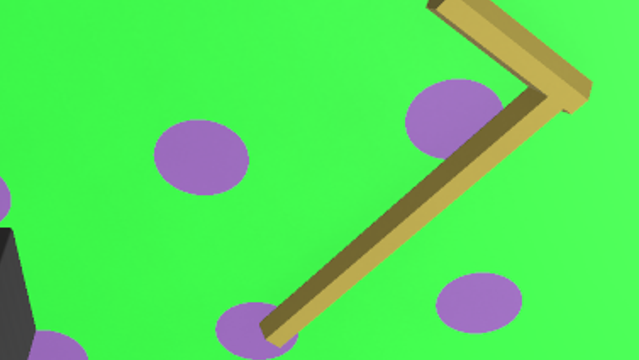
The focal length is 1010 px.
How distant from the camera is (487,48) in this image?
14.2 centimetres

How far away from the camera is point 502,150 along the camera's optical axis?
0.502ft

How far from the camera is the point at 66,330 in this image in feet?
0.610

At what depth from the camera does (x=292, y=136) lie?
159 mm

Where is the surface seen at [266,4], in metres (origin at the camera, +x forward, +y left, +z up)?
(0.144, 0.008, 0.025)

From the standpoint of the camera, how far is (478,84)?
0.500 ft

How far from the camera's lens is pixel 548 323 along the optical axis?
18.4 centimetres

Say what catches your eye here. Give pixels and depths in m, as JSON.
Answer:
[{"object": "hex key", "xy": [458, 168], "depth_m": 0.156}]

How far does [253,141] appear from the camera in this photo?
159mm

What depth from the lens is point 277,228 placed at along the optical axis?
0.170m

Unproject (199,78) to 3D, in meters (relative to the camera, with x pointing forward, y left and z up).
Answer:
(0.152, 0.018, 0.015)
